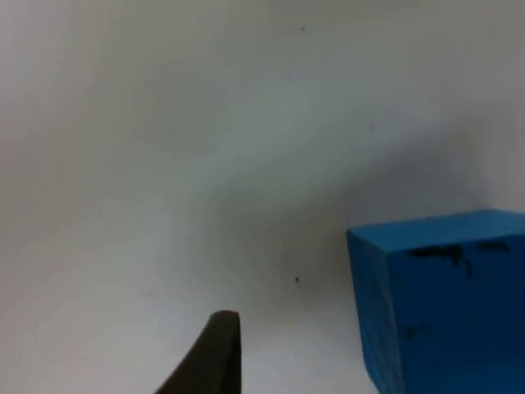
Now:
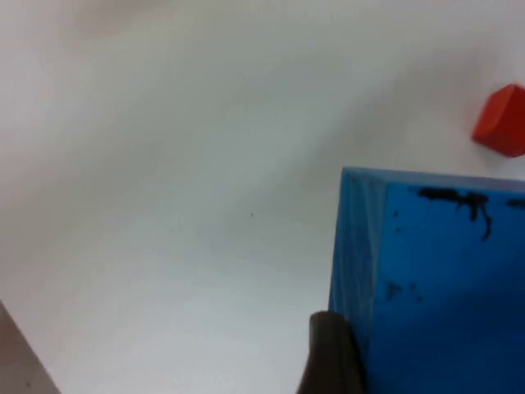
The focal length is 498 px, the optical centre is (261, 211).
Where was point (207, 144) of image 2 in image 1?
[221, 139]
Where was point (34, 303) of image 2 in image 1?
out of view
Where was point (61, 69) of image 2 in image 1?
out of view
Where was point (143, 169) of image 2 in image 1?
[100, 176]
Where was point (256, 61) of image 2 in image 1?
out of view
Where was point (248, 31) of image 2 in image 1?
out of view
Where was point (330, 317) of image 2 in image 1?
on the gripper
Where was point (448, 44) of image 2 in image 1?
out of view
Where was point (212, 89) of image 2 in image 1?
[238, 33]
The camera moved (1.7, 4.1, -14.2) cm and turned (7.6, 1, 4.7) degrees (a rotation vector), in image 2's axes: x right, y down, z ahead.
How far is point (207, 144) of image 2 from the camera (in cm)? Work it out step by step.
Same point in image 1: (221, 139)
Lens distortion: small
Corrected for the turn = (221, 139) rotated by (-7.6, -1, -4.7) degrees = (210, 209)
Disparity in y = 209 - 144 = 65 px
Pixels from centre = 209 - 211 = -2 px
Depth = (focal length · move down - pixels from centre · move ahead) / disparity = (498 · 4.1 - (-2) · (-14.2)) / 65 = (2041.8 - 28.4) / 65 = 2013.4 / 65 = 31.0 cm
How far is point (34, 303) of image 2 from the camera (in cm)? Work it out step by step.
Same point in image 1: out of view, so can't triangulate
Depth ≈ 30.0 cm
